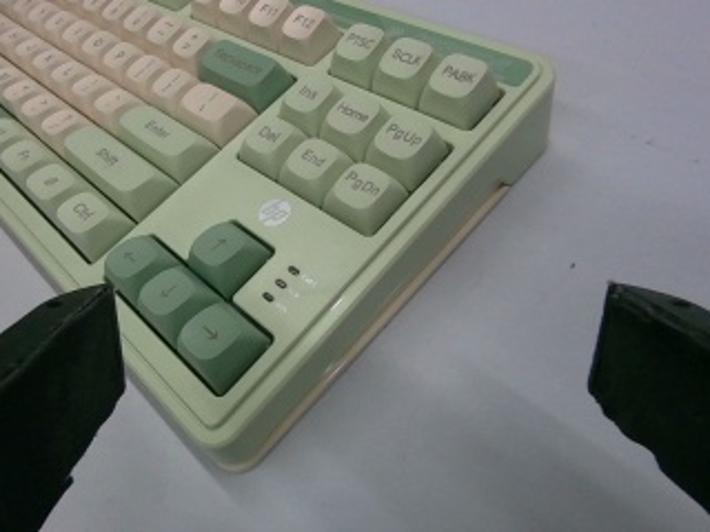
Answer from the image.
What is the Euclidean distance between the arrow keys seen at (x=189, y=293) and the spot at pixel (x=356, y=182)?
around 5.4 centimetres
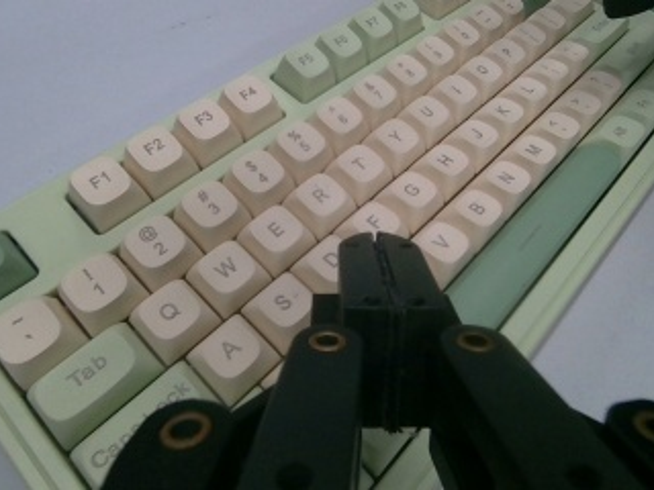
What is the Euclidean distance between the keys seen at (x=375, y=217) and the spot at pixel (x=172, y=460)?
around 9.9 centimetres
